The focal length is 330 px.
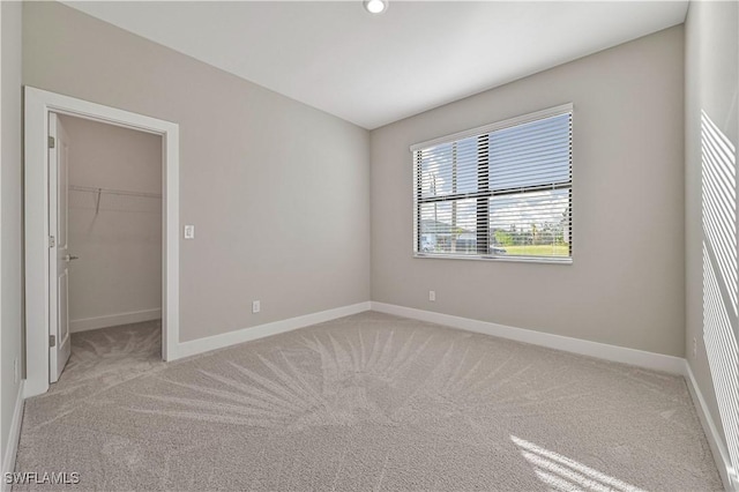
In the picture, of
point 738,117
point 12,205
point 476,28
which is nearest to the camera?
point 738,117

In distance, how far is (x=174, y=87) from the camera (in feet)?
9.57

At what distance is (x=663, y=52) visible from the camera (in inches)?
102

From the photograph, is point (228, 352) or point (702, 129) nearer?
point (702, 129)

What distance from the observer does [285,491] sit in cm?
140

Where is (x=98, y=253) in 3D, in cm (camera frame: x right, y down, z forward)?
(-327, 9, 401)

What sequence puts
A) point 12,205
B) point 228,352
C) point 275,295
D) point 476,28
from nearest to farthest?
point 12,205, point 476,28, point 228,352, point 275,295

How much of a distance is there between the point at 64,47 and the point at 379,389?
330 centimetres

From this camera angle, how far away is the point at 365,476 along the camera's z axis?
1492 mm

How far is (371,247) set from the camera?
4910 mm

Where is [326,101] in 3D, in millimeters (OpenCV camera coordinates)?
(-508, -1700, 3902)

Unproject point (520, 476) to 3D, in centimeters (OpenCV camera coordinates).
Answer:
(67, 103, 149)

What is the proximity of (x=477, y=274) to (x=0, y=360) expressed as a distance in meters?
3.65

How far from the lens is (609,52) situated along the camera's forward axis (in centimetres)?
283

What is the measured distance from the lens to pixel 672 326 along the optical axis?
2.59 m

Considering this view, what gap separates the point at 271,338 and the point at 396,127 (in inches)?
123

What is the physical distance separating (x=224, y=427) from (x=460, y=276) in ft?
9.35

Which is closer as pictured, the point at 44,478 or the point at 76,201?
the point at 44,478

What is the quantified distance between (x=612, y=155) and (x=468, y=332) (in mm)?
2181

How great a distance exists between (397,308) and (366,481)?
3.11 m

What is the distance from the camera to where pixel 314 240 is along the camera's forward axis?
414cm

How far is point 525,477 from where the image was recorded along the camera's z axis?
148 cm

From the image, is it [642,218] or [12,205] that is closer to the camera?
[12,205]
